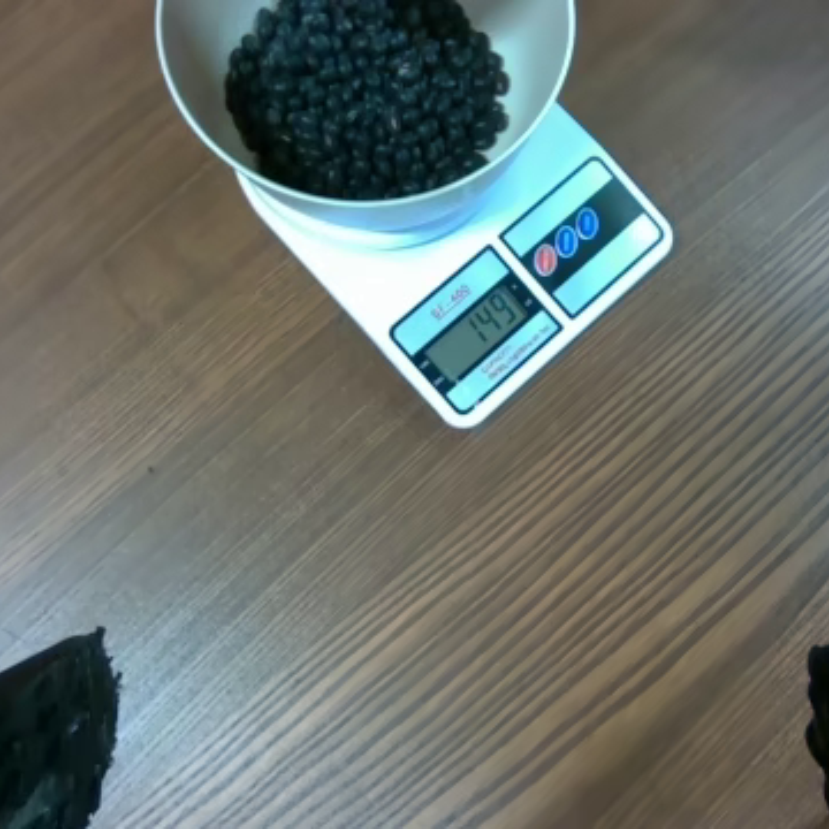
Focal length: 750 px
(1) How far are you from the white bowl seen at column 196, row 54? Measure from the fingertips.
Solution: Something like 31.2cm.
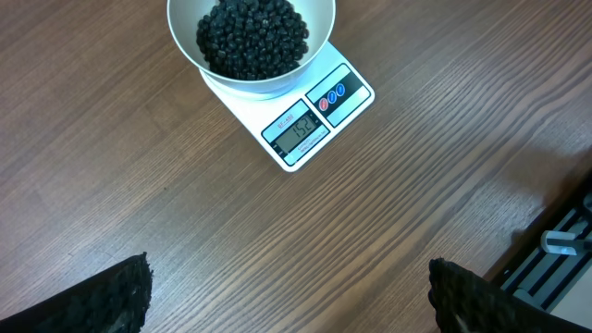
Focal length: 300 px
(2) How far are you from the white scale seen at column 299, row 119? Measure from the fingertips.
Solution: Something like 28.4cm.
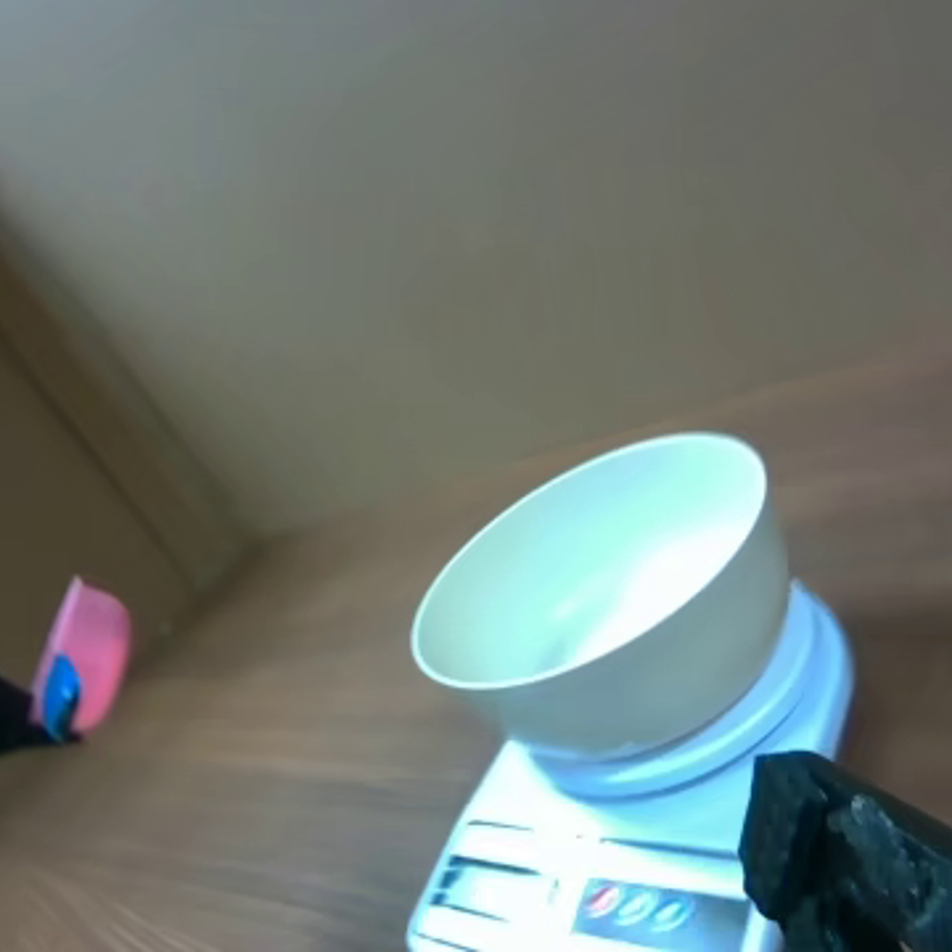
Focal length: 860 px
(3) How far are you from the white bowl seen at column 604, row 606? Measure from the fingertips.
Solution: Something like 36.5cm.
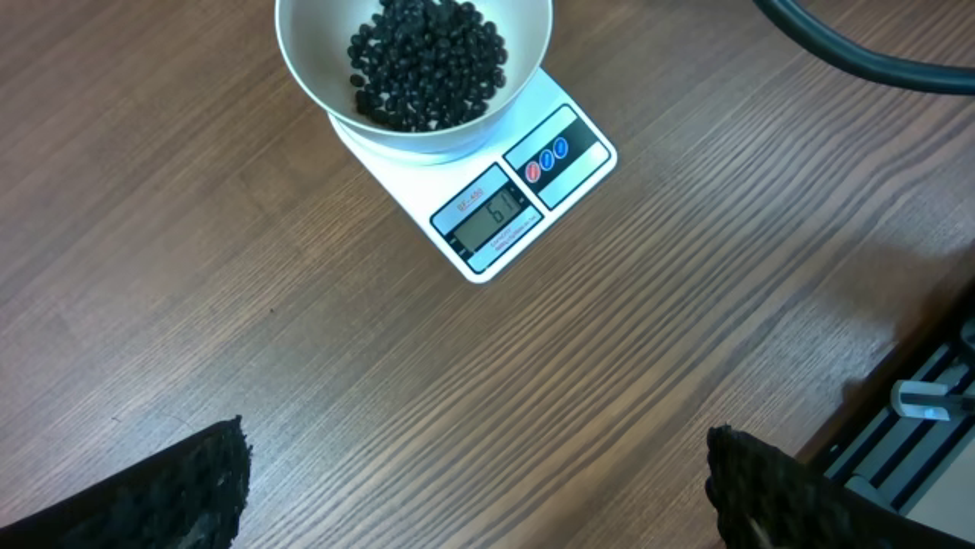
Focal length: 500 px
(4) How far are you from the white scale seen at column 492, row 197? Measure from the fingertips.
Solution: Something like 28.4cm.
